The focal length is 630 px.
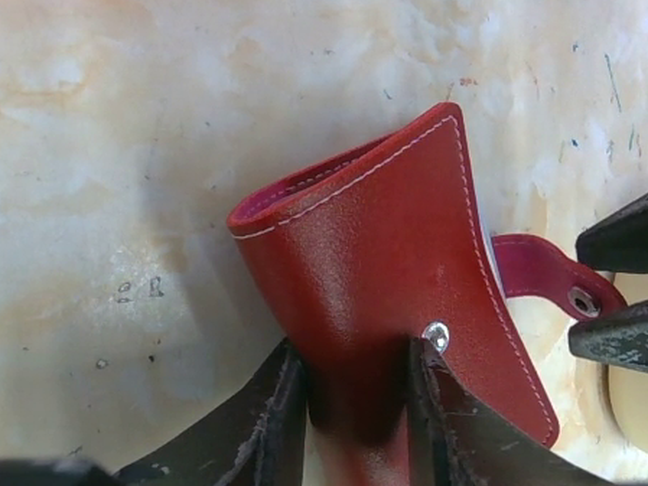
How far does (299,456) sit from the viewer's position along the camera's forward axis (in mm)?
116

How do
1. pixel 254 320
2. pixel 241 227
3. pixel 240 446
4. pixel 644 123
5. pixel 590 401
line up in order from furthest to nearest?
1. pixel 644 123
2. pixel 590 401
3. pixel 254 320
4. pixel 241 227
5. pixel 240 446

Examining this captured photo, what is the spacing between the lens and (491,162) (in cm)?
20.2

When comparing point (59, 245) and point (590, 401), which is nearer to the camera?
point (59, 245)

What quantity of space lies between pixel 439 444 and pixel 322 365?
0.156 feet

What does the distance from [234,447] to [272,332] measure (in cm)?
7.1

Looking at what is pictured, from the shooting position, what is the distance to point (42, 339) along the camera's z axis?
122 mm

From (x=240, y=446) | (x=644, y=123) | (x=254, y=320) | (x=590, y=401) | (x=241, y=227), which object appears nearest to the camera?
(x=240, y=446)

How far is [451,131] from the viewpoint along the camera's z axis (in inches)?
5.64

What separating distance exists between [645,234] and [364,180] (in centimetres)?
7.5

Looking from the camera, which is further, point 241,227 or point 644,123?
point 644,123

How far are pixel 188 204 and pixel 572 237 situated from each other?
153 mm

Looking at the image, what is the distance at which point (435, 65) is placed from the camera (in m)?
0.186

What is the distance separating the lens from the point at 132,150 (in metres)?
0.133

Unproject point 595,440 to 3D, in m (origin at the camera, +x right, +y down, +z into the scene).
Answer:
(0.109, 0.080, 0.242)

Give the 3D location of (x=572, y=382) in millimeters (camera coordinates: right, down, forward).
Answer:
(95, 54, 232)

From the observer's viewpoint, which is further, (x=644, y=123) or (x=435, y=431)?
(x=644, y=123)

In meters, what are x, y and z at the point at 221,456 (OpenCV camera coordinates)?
(-0.013, 0.027, 0.079)

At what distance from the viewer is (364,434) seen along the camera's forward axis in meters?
0.137

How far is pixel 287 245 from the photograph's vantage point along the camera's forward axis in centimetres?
12.1

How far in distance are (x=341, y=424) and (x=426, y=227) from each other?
0.159ft

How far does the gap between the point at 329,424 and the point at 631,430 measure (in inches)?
6.37

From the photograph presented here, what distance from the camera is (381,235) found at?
0.440ft
